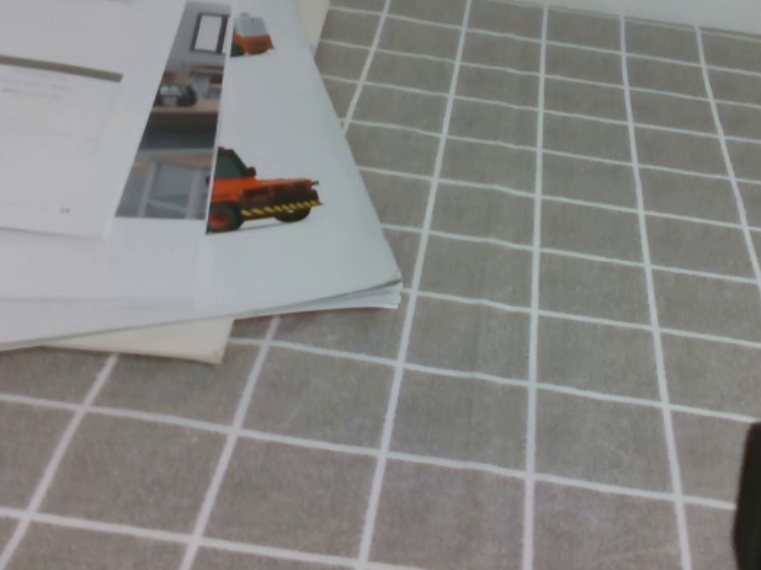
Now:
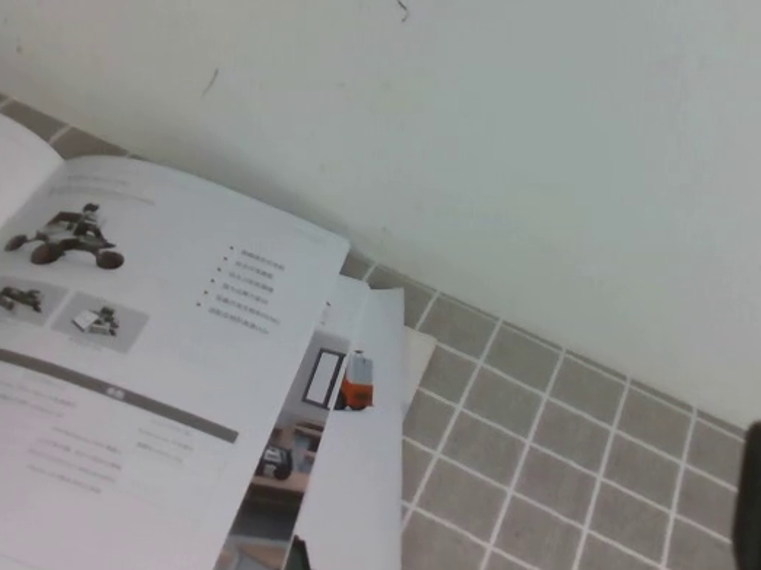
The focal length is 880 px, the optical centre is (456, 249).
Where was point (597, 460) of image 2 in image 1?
[534, 64]
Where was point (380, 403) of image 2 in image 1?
[282, 47]
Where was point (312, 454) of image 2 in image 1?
[216, 86]
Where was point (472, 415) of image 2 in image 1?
[389, 52]
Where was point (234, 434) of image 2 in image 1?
[118, 75]
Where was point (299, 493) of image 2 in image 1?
[211, 113]
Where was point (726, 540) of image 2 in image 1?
[692, 97]
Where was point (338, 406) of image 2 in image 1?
[234, 53]
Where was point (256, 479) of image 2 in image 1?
[157, 108]
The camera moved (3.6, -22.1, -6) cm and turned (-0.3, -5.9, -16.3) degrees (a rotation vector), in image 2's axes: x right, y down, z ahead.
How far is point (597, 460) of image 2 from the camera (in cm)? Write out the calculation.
In image 1: (534, 64)
Lens distortion: small
Without the rotation = (534, 64) rotated by (0.3, 5.9, 16.3) degrees = (676, 99)
Parallax in y = 99 - 460 = -361 px
Pixels from centre = 99 - 249 = -150 px
Depth = (focal length · move down - pixels from centre · move ahead) / parallax = (880 · (-22.1) - (-150) · (-6)) / (-361) = (-19448 - 900) / (-361) = -20348 / (-361) = 56.4 cm
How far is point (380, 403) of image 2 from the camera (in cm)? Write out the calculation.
In image 1: (282, 47)
Lens distortion: small
Without the rotation = (282, 47) rotated by (0.3, 5.9, 16.3) degrees = (437, 17)
Parallax in y = 17 - 403 = -386 px
Pixels from centre = 17 - 249 = -232 px
Depth = (focal length · move down - pixels from centre · move ahead) / parallax = (880 · (-22.1) - (-232) · (-6)) / (-386) = (-19448 - 1392) / (-386) = -20840 / (-386) = 54.0 cm
